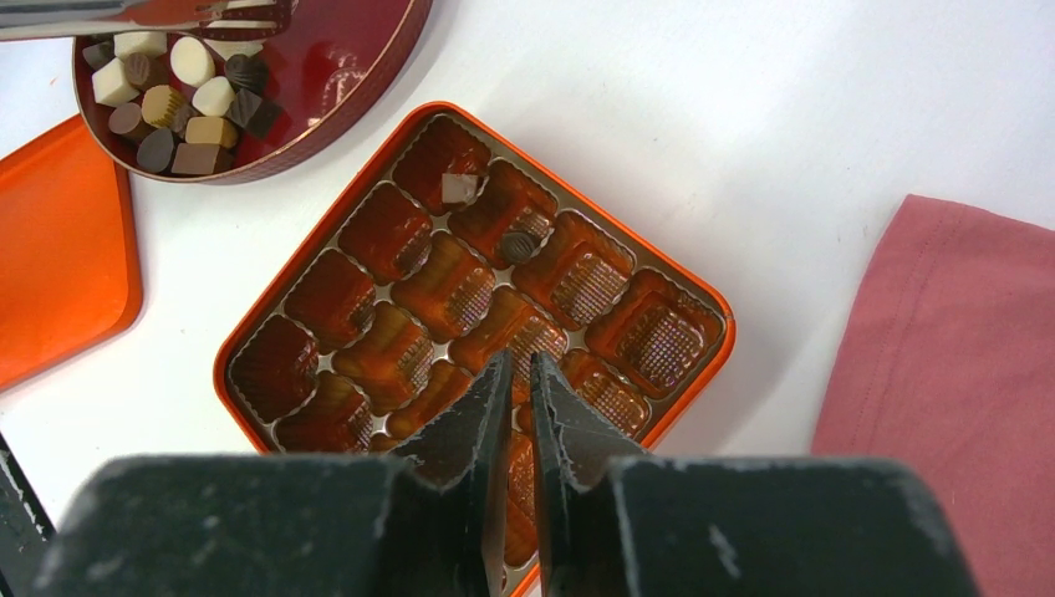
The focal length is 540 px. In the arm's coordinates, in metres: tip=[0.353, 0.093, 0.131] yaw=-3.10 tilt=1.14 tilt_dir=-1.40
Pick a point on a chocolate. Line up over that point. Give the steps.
Chocolate: pixel (156, 154)
Going straight down, the gripper lands at: (589, 391)
Error right in the picture ≈ -0.287 m
Error up in the picture ≈ 0.162 m
Picture right, in the arm's axes = (cos(yaw), sin(yaw)) = (cos(-3.10), sin(-3.10)) = (-0.999, -0.042)
Picture up, in the arm's axes = (-sin(yaw), cos(yaw)) = (0.042, -0.999)
Move = error right * picture right + error up * picture up = -0.287 * (-0.999, -0.042) + 0.162 * (0.042, -0.999) = (0.294, -0.150) m
Goal = tip + move = (0.353, 0.093) + (0.294, -0.150) = (0.647, -0.057) m
Distance to move = sqrt(0.294^2 + (-0.150)^2) = 0.330 m
Lined up already (within 0.02 m)? 0.330 >= 0.02, so no
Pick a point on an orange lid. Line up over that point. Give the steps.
Orange lid: pixel (71, 285)
Going straight down, the gripper lands at: (589, 391)
Error right in the picture ≈ -0.370 m
Error up in the picture ≈ 0.082 m
Picture right, in the arm's axes = (cos(yaw), sin(yaw)) = (cos(-3.10), sin(-3.10)) = (-0.999, -0.042)
Picture up, in the arm's axes = (-sin(yaw), cos(yaw)) = (0.042, -0.999)
Move = error right * picture right + error up * picture up = -0.370 * (-0.999, -0.042) + 0.082 * (0.042, -0.999) = (0.373, -0.066) m
Goal = tip + move = (0.353, 0.093) + (0.373, -0.066) = (0.726, 0.027) m
Distance to move = sqrt(0.373^2 + (-0.066)^2) = 0.379 m
Lined up already (within 0.02 m)? 0.379 >= 0.02, so no
